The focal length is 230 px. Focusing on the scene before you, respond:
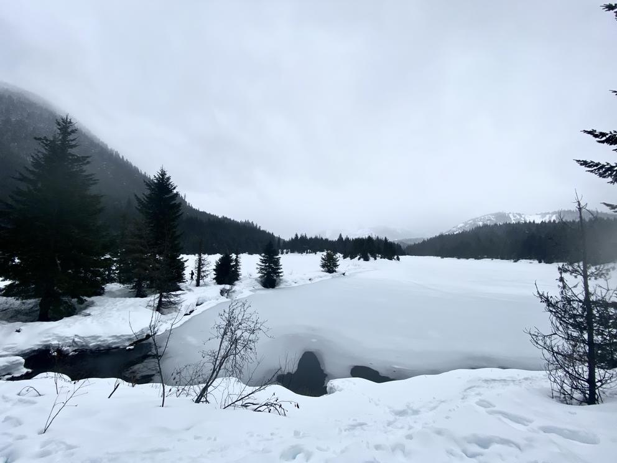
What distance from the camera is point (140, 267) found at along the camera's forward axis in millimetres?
20156

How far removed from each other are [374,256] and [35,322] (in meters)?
75.3

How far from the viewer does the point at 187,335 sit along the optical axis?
17.5 meters

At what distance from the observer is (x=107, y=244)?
62.0 ft

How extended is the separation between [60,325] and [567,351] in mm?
24979

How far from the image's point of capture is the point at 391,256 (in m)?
78.6

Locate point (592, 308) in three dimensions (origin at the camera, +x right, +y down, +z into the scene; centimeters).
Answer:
(814, 220, 649)

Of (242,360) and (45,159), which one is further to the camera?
(45,159)

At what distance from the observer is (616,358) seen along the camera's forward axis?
6.07 m

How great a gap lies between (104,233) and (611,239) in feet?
93.4

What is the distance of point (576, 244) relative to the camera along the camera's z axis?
684 centimetres

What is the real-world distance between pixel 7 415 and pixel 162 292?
16.5 meters

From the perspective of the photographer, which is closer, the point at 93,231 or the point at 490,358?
the point at 490,358

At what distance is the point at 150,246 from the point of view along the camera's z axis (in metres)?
20.8

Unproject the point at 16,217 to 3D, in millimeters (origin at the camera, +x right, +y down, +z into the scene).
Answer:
(-18968, -909, 14703)

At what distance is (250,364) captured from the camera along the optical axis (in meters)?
13.3

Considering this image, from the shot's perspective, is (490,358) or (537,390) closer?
(537,390)

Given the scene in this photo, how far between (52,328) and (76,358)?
8.52ft

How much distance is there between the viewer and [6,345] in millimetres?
12297

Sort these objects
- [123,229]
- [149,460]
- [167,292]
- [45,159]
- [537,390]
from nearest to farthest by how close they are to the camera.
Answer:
1. [149,460]
2. [537,390]
3. [45,159]
4. [167,292]
5. [123,229]

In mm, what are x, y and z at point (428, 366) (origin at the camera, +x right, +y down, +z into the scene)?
(6908, 7729, 12992)

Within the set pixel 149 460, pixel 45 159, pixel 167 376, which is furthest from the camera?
pixel 45 159

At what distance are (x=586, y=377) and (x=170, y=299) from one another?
26.9 metres
